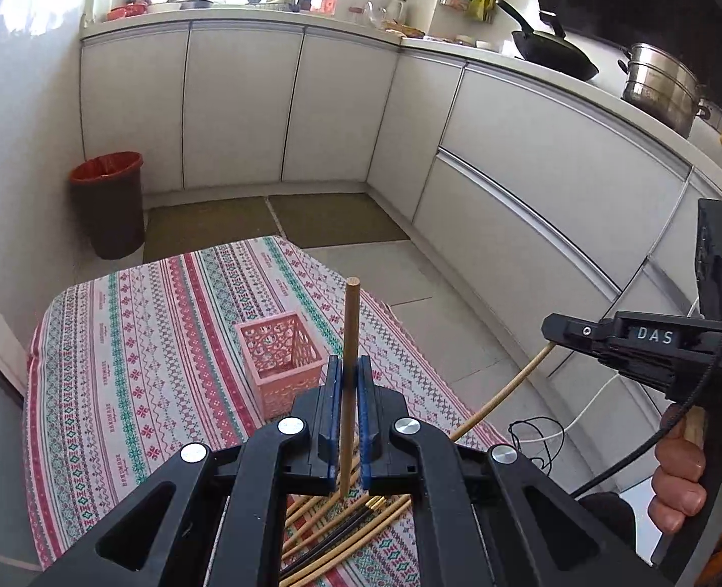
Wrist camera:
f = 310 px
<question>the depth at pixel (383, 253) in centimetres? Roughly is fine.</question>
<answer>Along the camera's viewing axis, pixel (383, 253) is 111 centimeters out.</answer>
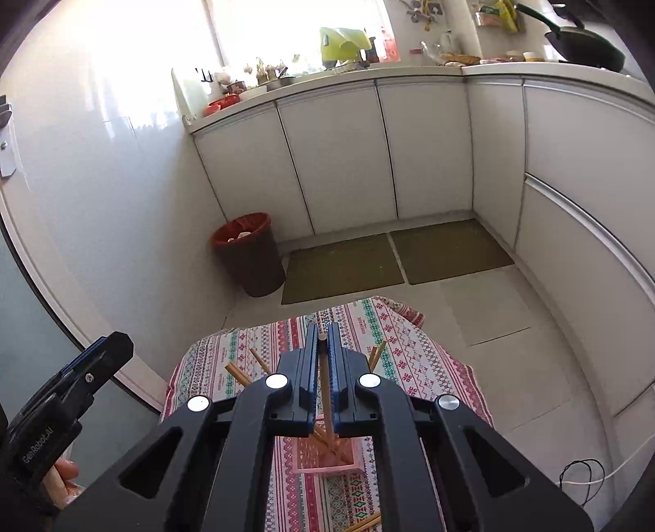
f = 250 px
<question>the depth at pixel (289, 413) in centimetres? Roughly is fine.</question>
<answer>Along the camera's viewing axis, pixel (289, 413) is 7 centimeters out.</answer>
